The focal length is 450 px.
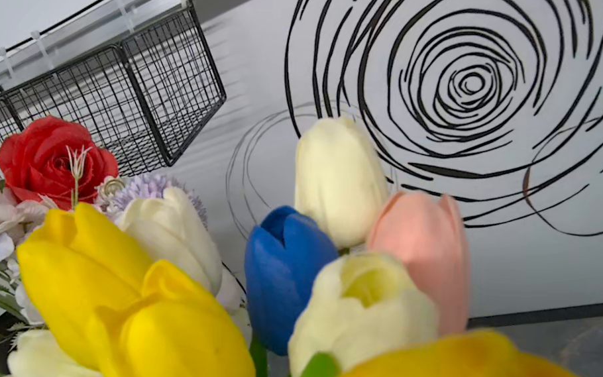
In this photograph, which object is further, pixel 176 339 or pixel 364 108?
pixel 364 108

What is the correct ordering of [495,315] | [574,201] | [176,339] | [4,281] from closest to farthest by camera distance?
[176,339] → [4,281] → [574,201] → [495,315]

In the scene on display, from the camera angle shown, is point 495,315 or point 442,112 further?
point 495,315

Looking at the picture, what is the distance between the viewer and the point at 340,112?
0.488 m

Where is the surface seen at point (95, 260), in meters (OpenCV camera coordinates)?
(-0.056, 0.018, 0.111)

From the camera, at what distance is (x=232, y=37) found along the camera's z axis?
470 millimetres

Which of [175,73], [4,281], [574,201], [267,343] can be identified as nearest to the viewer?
[267,343]

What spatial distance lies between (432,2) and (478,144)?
0.447 ft

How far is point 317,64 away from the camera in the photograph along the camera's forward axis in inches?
18.55

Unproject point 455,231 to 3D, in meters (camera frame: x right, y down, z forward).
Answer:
(0.043, 0.012, 0.134)

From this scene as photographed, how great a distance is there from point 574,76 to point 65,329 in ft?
1.525

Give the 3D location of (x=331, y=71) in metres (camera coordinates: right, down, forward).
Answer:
(0.026, -0.108, 0.472)

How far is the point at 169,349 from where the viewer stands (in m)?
0.090

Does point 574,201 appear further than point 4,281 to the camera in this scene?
Yes

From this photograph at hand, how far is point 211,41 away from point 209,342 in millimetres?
422

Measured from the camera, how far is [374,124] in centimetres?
48.8

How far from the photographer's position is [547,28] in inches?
16.96

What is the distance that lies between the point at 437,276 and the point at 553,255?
0.444 metres

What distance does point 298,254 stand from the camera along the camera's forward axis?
132mm

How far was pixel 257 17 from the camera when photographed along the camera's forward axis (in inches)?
18.05

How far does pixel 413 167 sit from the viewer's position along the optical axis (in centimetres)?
49.9

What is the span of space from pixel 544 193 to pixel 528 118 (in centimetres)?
7.7

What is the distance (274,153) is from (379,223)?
1.265 ft
